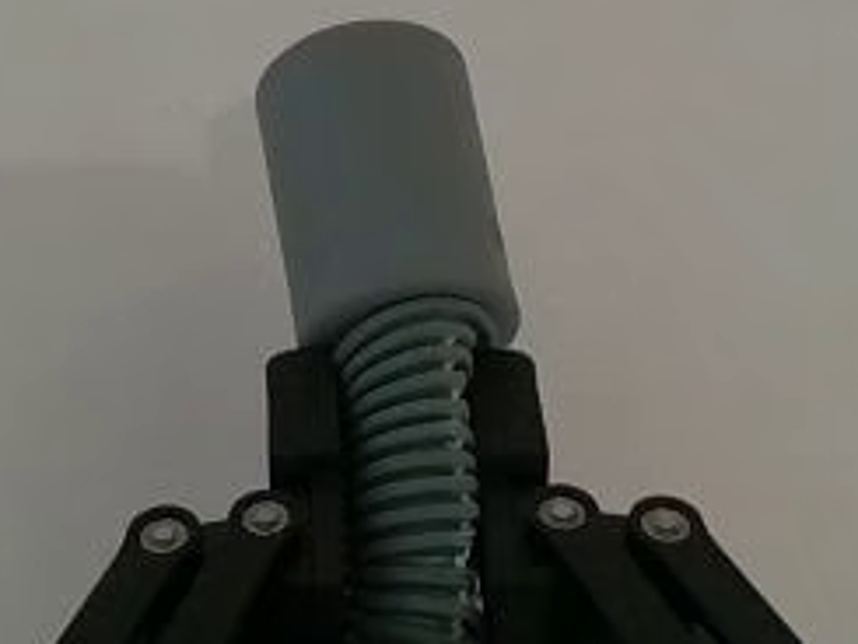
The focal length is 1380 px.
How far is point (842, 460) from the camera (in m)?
0.23
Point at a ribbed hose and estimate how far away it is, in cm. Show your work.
Pixel: (404, 362)
Edges: (352, 483), (478, 490)
Size in the image = sqrt((478 - 352)^2 + (490 - 483)^2) = 126 px
True size ≈ 1.5 cm
Distance from the camera = focal length * true size / size in the image = 1380 * 1.5 / 126 = 16.4 cm
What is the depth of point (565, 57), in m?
0.27
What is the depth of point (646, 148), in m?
0.26
